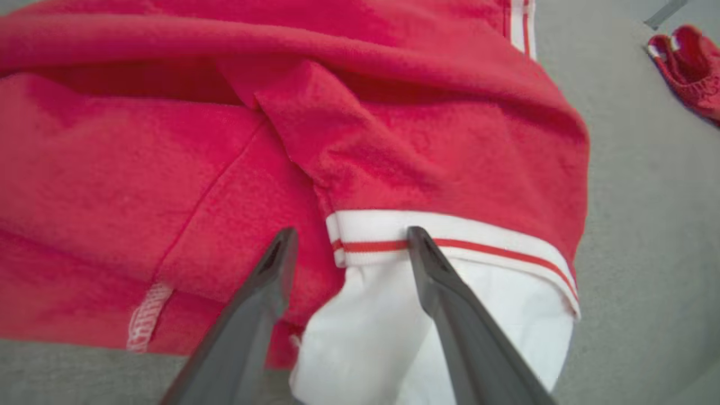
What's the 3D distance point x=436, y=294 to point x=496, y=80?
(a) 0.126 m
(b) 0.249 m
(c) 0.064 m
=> (a) 0.126 m
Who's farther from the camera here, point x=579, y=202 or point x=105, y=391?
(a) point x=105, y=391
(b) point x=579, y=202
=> (b) point x=579, y=202
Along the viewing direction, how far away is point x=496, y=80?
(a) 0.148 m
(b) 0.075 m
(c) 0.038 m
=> (a) 0.148 m
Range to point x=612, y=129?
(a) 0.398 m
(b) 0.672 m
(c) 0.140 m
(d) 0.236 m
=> (d) 0.236 m
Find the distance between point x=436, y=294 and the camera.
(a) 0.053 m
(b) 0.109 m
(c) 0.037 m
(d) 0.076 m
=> (d) 0.076 m
